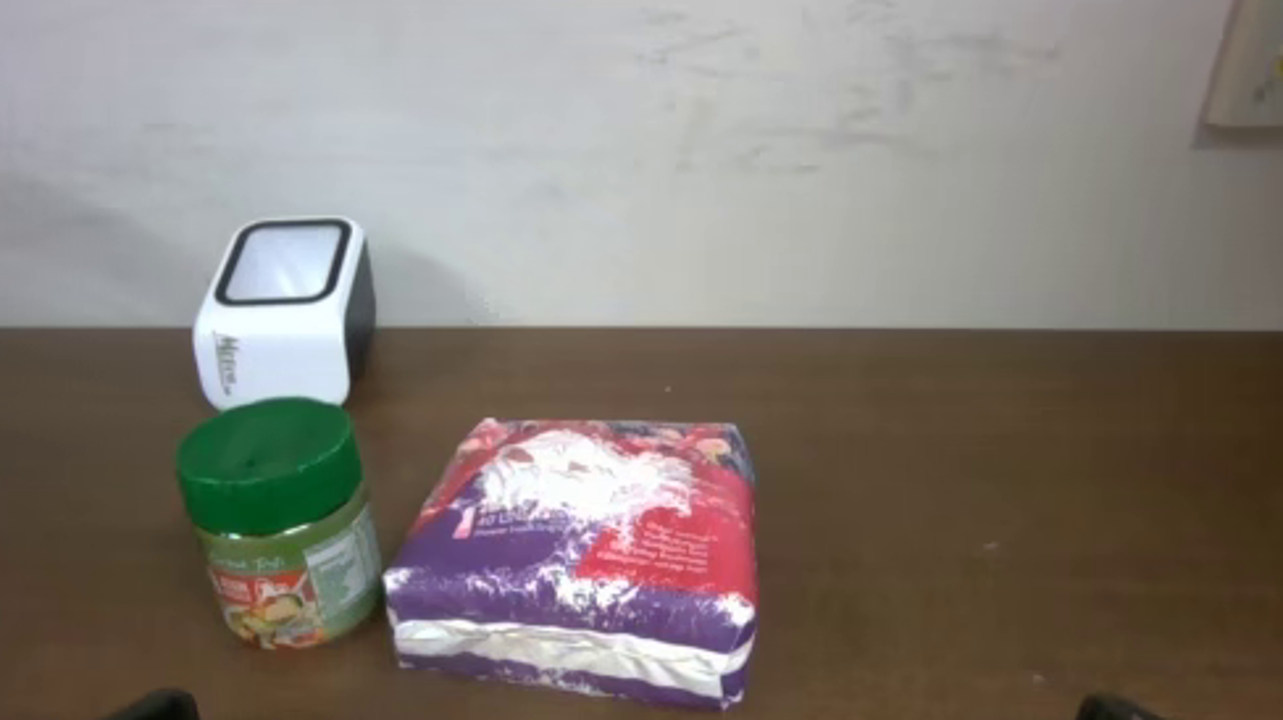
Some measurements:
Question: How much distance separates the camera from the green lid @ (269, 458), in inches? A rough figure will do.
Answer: Approx. 12 in

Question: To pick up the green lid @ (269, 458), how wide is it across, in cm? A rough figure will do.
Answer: Approx. 6 cm

